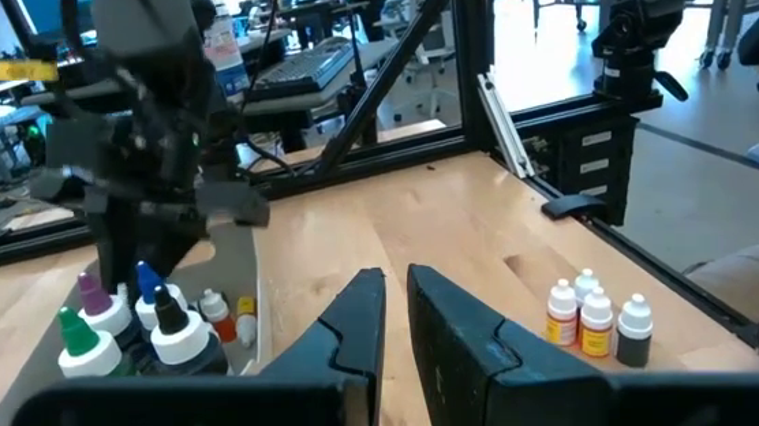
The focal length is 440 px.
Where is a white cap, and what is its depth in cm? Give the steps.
Position in the image: (636, 320)
Endpoints: (635, 294), (635, 339)
Span in the image = 339 - 294 = 45 px
Physical span ≈ 2.8 cm
Distance = focal length * physical span / span in the image = 440 * 2.8 / 45 = 27.4 cm
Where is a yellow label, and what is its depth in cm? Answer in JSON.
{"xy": [594, 337], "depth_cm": 27.9}
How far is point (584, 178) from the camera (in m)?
0.650
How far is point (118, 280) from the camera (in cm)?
31.9
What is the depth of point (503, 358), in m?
0.062
